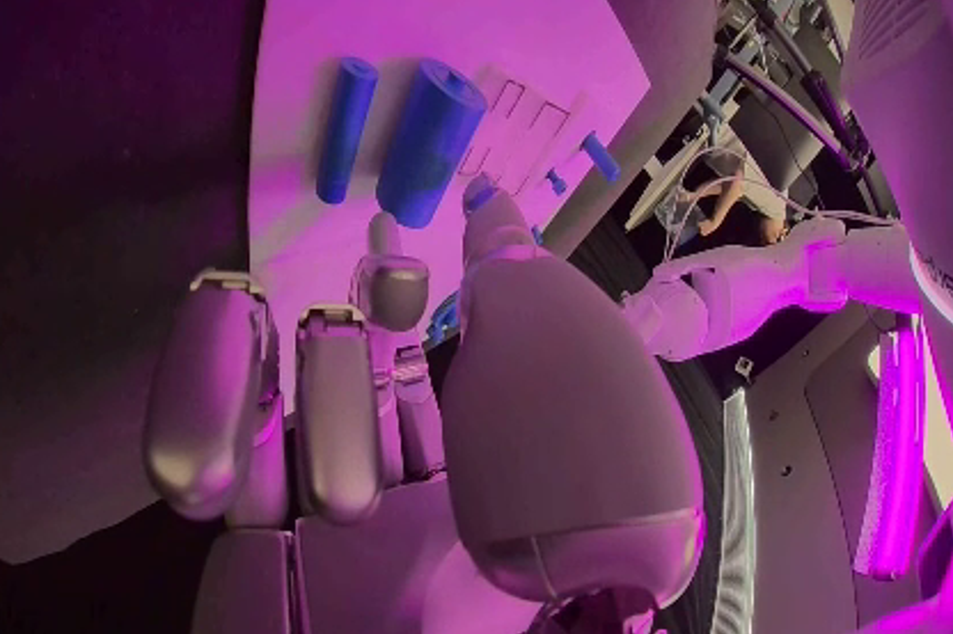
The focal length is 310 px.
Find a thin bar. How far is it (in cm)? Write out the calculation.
Pixel: (344, 131)
Opposite edges: (327, 201), (361, 61)
Apparent size = √((361 - 327)² + (201 - 61)²) = 144 px
Actual size ≈ 5.0 cm
Depth = focal length × actual size / apparent size = 310 × 5.0 / 144 = 10.8 cm
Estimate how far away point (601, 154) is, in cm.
26.1
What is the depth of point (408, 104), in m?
0.118
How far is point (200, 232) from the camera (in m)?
0.109
